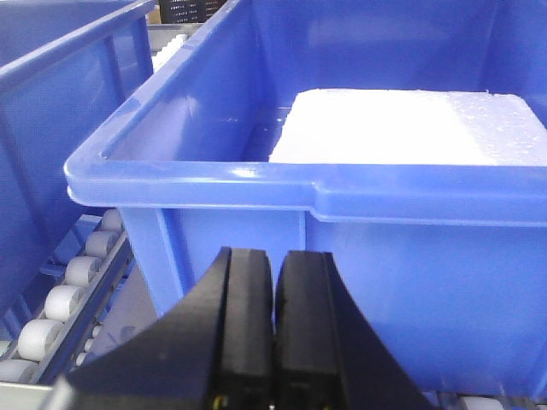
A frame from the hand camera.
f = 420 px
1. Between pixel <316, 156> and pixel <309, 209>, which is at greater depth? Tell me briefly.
Pixel <316, 156>.
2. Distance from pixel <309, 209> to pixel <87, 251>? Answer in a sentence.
I'd say 0.307 m.
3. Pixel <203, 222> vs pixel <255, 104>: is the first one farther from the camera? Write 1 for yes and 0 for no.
0
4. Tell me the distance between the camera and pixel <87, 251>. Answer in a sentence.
It's about 0.404 m away.
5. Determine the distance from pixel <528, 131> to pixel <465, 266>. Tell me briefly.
Best guess: 0.252 m.
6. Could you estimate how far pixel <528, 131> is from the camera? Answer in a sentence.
The depth is 0.382 m.
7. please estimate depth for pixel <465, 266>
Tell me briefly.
Approximately 0.195 m.
